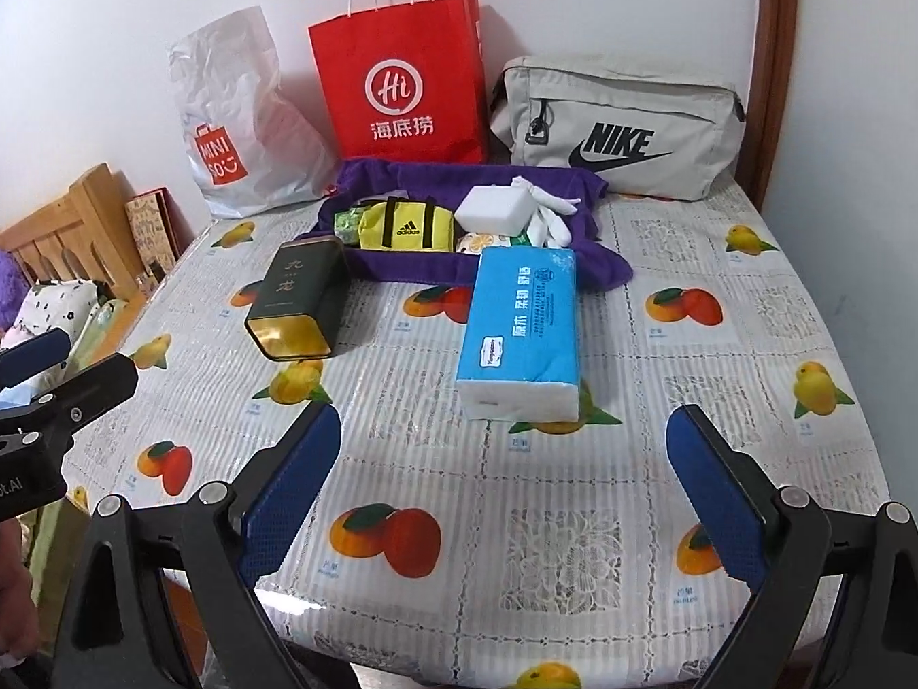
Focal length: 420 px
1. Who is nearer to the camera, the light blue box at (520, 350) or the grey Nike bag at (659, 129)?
light blue box
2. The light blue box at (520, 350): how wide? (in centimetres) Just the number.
8.4
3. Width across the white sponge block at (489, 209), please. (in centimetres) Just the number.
5.6
